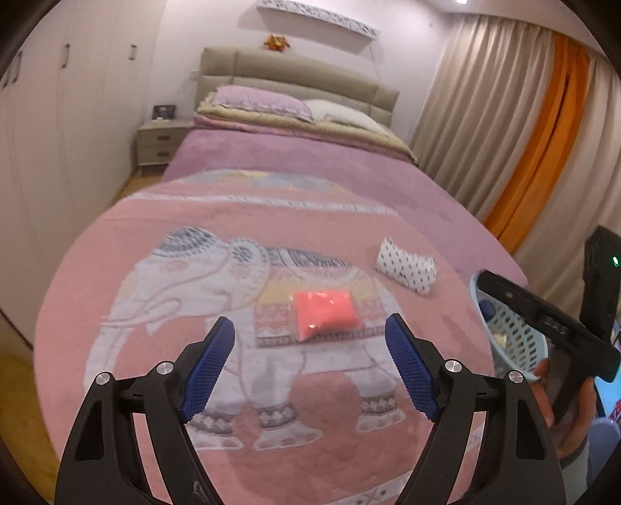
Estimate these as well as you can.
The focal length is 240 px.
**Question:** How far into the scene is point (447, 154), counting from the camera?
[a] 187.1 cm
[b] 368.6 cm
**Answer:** a

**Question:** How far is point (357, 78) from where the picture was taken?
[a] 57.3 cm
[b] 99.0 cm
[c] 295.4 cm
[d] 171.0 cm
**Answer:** d

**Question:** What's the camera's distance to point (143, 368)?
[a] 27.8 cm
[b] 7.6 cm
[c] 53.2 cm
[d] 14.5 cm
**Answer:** d

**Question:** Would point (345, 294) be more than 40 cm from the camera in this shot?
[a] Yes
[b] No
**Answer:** b

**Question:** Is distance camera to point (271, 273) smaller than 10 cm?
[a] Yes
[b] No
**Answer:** b

